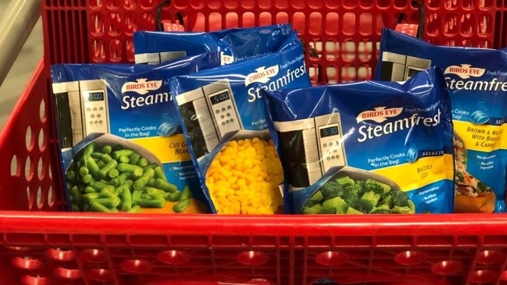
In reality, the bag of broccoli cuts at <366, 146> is 0.193 meters wide.
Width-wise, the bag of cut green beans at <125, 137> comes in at 0.211 meters.
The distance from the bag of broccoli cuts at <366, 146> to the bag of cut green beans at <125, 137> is 0.276 meters.
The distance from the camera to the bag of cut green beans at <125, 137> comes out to 1.154 meters.
